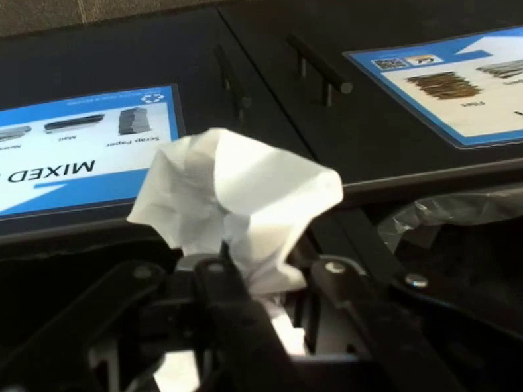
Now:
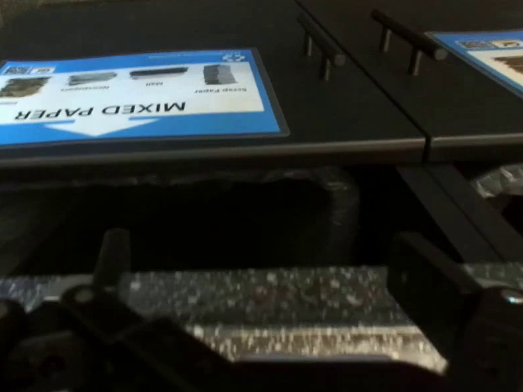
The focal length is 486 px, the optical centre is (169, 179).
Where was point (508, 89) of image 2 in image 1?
[416, 116]
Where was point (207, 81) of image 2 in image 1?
[121, 131]
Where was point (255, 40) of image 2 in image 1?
[178, 74]
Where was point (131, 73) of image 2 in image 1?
[46, 126]
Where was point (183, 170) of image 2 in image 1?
[88, 242]
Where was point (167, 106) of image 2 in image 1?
[75, 167]
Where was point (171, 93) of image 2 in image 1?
[82, 149]
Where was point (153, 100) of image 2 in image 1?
[63, 161]
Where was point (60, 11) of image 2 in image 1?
out of view
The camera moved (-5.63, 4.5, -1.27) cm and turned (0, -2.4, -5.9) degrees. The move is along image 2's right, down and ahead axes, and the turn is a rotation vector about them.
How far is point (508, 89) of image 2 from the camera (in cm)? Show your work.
Same point in image 1: (416, 116)
Lens distortion: small
Without the rotation = (416, 116) rotated by (0, 2.4, 5.9) degrees = (448, 142)
Parallax in x = 448 − 508 = -60 px
Pixels from centre = 448 − 169 = 279 px
Depth = (focal length × move right − pixels from centre × move ahead) ÷ parallax = (486 × (-5.63) − 279 × (-1.27)) ÷ (-60) = (-2736.18 − (-354.33)) ÷ (-60) = -2381.85 ÷ (-60) = 39.7 cm
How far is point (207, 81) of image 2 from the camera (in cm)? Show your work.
Same point in image 1: (121, 131)
Lens distortion: small
Without the rotation = (121, 131) rotated by (0, 2.4, 5.9) degrees = (147, 128)
Parallax in x = 147 − 207 = -60 px
Pixels from centre = 147 − 169 = -22 px
Depth = (focal length × move right − pixels from centre × move ahead) ÷ parallax = (486 × (-5.63) − (-22) × (-1.27)) ÷ (-60) = (-2736.18 − 27.94) ÷ (-60) = -2764.12 ÷ (-60) = 46.1 cm
